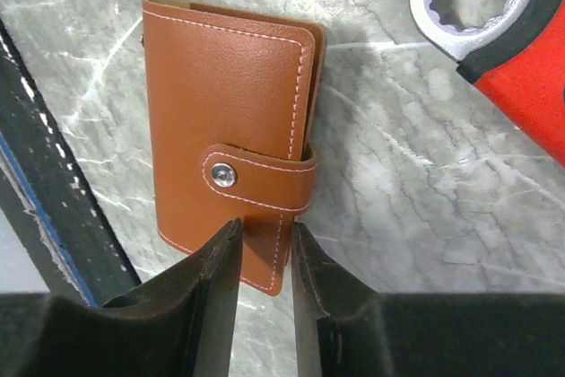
Question: tool tip to the red-handled wrench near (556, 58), distance please
Answer: 0.104 m

Question: Distance, please: fingertips to the brown wallet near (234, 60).
Answer: 0.063 m

